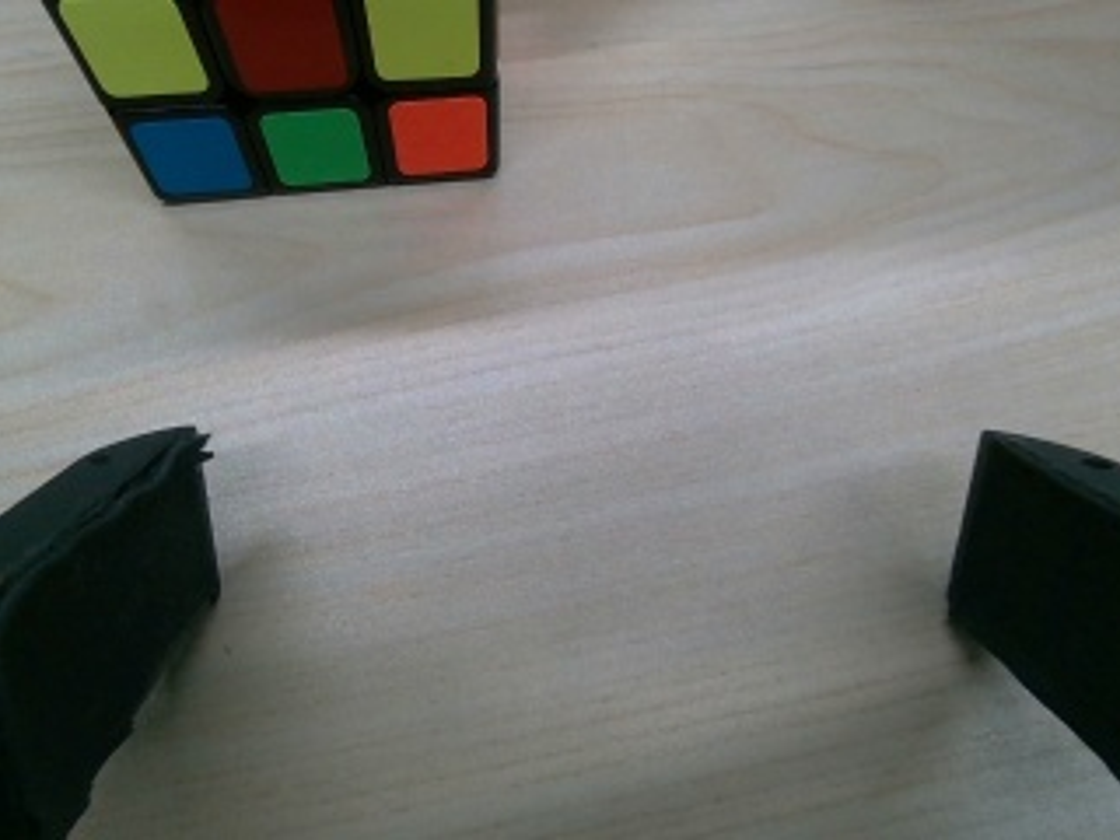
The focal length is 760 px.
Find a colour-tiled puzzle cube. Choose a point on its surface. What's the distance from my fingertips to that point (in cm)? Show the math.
Where the fingertips would meet: at (579, 471), depth ≈ 11.4 cm
Colour-tiled puzzle cube: at (274, 96), depth ≈ 10.6 cm
Ahead = object depth - fingertip depth = 10.6 - 11.4 = -0.8 cm
Right of the fingertips ≈ -4.3 cm
Down from the fingertips ≈ -5.3 cm
Total distance = √(ahead² + right² + down²) = √((-0.8)² + (-4.3)² + (-5.3)²) = 6.9 cm
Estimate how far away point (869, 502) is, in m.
0.103
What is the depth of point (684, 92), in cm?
13.6
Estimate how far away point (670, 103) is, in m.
0.135
